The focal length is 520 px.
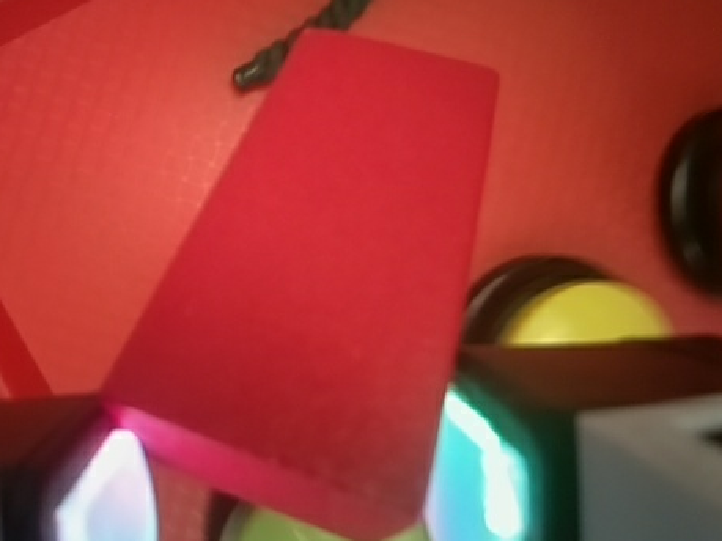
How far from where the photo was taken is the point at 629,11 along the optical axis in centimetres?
23.1

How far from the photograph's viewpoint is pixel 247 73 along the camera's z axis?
0.611ft

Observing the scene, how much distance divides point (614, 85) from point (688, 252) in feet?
0.252

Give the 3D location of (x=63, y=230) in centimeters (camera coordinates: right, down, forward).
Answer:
(-11.1, -1.5, 18.1)

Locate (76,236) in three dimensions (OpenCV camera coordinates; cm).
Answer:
(-10.6, -1.2, 18.2)

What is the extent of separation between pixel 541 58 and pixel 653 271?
10.4 cm

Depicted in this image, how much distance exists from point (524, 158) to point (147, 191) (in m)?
0.153

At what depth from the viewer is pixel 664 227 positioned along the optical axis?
0.780 ft

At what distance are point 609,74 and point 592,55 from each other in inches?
0.44

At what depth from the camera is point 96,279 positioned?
0.605ft

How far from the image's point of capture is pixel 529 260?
21.6cm

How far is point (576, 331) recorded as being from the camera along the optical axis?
0.626ft

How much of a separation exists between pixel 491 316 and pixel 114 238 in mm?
143

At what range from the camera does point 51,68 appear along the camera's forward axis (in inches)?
6.96

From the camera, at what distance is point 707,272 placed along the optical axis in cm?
22.9

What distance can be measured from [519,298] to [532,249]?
0.036 metres

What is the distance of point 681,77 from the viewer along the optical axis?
0.238 m

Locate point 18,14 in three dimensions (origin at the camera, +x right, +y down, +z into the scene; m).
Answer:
(-0.124, -0.094, 0.165)
